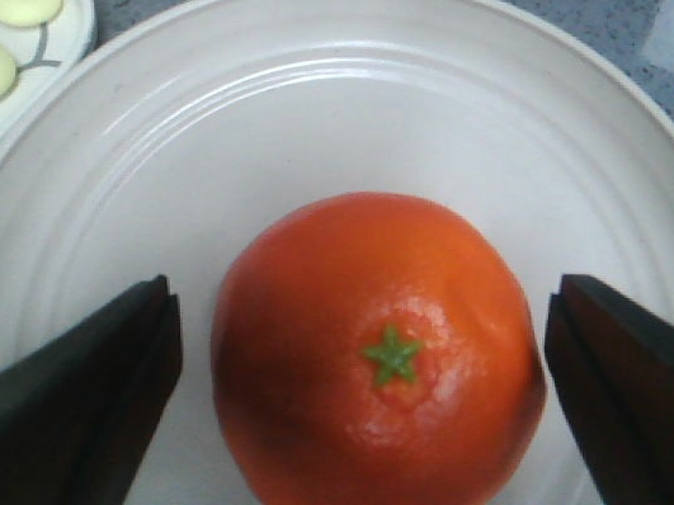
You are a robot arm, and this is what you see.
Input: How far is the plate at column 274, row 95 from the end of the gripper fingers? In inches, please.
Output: 3.6
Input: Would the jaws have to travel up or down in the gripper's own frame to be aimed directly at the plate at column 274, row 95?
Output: up
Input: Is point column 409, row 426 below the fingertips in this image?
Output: yes
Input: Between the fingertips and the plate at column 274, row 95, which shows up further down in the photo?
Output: the fingertips
